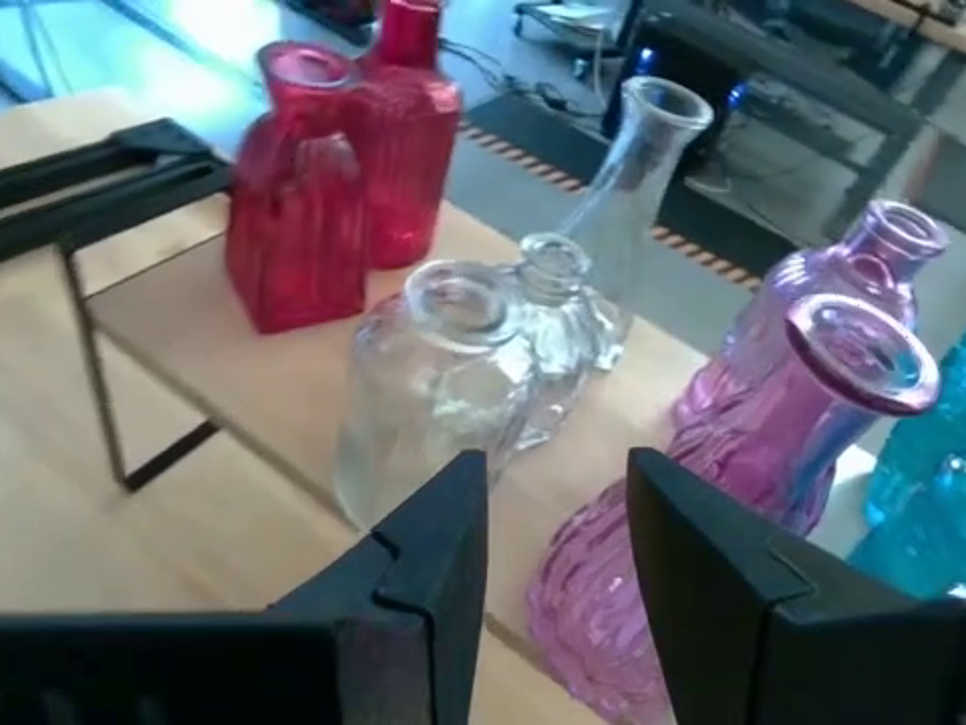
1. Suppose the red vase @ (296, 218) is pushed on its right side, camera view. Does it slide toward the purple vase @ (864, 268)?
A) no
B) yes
A
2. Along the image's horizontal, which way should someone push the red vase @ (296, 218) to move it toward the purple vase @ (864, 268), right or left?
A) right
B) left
A
